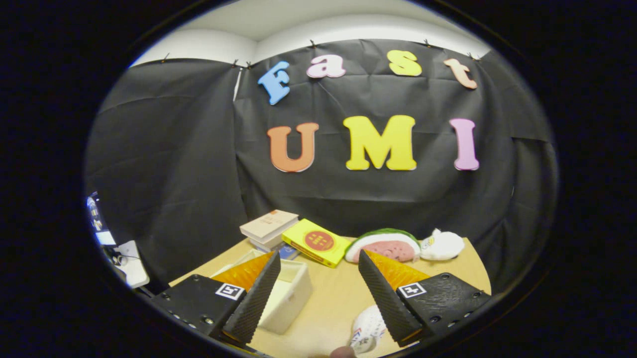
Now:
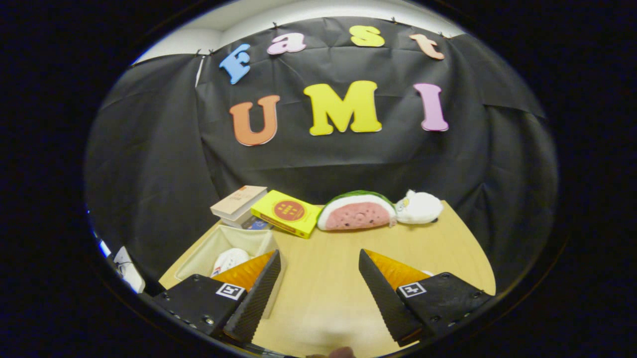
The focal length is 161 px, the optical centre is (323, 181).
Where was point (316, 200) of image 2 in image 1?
[346, 234]
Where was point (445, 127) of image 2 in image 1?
[476, 166]
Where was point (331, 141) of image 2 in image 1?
[366, 177]
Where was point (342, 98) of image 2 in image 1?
[380, 133]
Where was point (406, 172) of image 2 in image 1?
[435, 211]
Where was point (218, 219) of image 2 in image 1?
[245, 237]
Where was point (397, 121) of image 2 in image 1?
[431, 159]
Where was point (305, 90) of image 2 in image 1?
[345, 122]
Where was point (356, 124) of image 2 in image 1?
[392, 161]
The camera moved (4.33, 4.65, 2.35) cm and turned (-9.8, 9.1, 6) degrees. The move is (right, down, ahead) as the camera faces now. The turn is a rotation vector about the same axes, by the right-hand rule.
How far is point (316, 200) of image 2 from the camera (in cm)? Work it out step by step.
Same point in image 1: (346, 234)
Lens distortion: too large to triangulate
Depth by eye ≈ 91.0 cm
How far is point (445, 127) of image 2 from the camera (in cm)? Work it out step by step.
Same point in image 1: (476, 166)
Lens distortion: too large to triangulate
Depth by eye ≈ 62.5 cm
